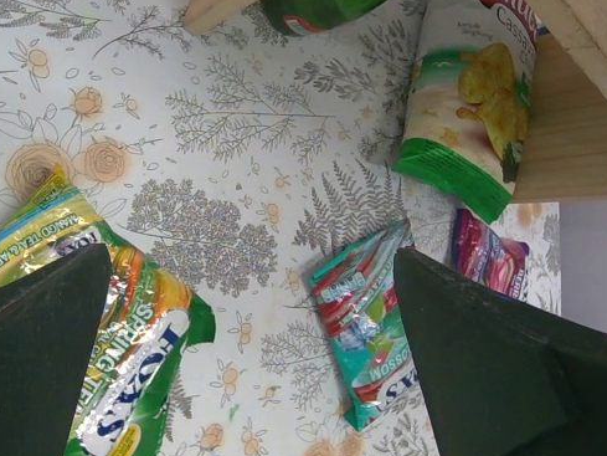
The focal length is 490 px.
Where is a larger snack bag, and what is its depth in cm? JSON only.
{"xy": [467, 118], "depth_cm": 44.9}
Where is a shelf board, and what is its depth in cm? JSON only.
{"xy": [582, 150], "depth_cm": 47.4}
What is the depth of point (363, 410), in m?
0.419
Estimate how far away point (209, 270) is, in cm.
36.0
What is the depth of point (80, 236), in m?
0.277
